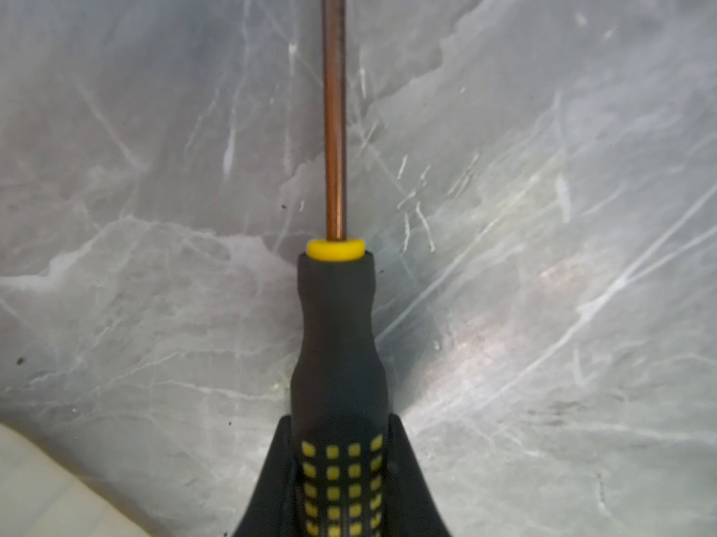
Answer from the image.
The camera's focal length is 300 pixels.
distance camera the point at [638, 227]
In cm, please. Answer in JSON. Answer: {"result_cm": 7.8}
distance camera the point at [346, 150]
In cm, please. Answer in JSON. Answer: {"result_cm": 7.5}
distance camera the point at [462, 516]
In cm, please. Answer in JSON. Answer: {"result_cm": 11.2}
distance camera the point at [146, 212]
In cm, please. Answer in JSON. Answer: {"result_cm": 8.2}
